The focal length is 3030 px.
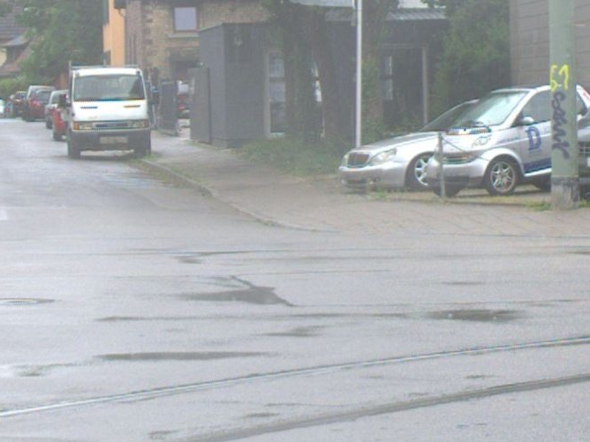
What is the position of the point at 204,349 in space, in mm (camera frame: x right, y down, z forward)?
(-528, 747, 17669)

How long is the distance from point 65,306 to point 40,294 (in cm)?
166

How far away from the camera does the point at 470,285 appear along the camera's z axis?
23.0 m

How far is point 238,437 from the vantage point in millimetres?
13593

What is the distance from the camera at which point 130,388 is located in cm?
1563

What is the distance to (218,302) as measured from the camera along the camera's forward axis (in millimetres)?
21657

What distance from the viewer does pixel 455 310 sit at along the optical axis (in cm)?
2054

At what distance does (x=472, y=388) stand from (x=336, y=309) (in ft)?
17.2

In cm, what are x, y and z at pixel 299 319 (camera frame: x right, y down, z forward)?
(3, 64, 1979)

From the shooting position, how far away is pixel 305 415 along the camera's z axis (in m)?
14.1

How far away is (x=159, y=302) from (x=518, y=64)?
4699cm

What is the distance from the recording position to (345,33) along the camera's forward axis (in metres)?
60.1

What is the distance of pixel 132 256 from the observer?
27.6m

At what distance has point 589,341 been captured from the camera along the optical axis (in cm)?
1811

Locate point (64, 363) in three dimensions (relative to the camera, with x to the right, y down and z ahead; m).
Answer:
(-1.30, 0.80, 17.08)
